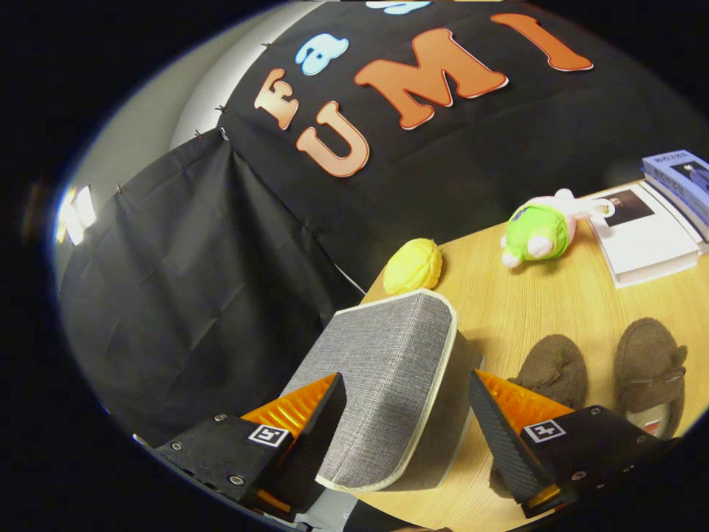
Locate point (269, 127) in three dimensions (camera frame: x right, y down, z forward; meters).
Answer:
(-0.428, -0.709, 0.882)

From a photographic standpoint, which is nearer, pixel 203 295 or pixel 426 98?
pixel 426 98

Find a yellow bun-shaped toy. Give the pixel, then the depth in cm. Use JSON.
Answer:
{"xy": [412, 267], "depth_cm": 54.9}

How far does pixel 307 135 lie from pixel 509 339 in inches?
39.05

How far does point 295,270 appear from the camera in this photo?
108.9cm

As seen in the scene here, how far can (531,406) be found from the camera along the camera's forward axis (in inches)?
2.79

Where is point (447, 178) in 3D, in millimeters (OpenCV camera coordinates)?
(271, -316, 663)

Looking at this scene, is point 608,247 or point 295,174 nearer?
point 608,247

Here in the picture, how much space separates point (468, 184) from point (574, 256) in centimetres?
43.0

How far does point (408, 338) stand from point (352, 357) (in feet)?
0.25

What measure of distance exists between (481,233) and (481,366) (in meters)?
0.46

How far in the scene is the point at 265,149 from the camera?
3.246ft

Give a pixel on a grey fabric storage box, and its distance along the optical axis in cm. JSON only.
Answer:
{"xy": [385, 369], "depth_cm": 20.1}

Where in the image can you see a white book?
[639, 240]

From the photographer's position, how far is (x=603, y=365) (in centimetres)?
14.1

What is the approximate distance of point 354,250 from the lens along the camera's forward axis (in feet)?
3.66

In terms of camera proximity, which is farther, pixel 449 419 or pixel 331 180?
pixel 331 180

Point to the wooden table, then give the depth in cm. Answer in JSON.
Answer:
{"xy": [518, 295], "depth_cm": 34.8}

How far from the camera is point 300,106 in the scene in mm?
732

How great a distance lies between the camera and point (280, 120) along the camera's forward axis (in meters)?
0.83

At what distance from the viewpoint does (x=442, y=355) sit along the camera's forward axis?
220mm
